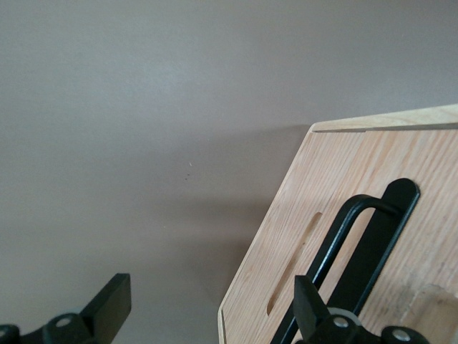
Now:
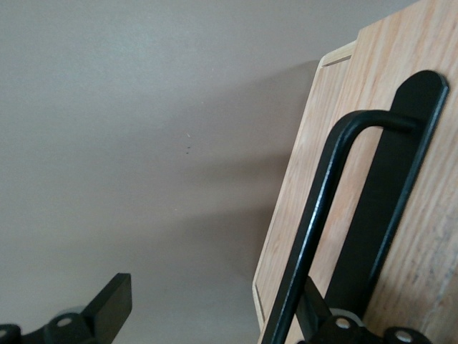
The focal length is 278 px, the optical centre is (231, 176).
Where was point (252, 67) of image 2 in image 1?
[255, 119]
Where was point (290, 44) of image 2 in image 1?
[289, 108]
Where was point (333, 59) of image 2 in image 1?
[321, 128]
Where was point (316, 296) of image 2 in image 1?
on the gripper
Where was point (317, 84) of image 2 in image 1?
[305, 145]
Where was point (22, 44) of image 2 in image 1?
[69, 61]
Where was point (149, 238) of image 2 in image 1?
[134, 248]
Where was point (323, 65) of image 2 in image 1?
[313, 131]
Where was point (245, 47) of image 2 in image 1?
[253, 103]
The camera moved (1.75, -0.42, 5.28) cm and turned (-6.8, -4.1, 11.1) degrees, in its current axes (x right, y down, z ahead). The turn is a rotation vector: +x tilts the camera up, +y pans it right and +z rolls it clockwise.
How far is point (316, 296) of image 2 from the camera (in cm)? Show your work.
Match in image 1: it moves with the camera, so can't triangulate
Depth by eye ≈ 12.2 cm
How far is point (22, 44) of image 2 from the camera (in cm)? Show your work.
Match in image 1: (69, 61)
Lens distortion: small
With the camera's turn undone = (69, 61) rotated by (6.8, 4.1, -11.1) degrees = (65, 59)
Shift in x = 65 - 22 = 43 px
Pixels from centre = 65 - 231 = -166 px
Depth = (focal length × move right - pixels from centre × move ahead) / shift = (278 × 1.75 - (-166) × 5.28) / 43 = (486.5 - (-876.48)) / 43 = 1362.98 / 43 = 31.7 cm
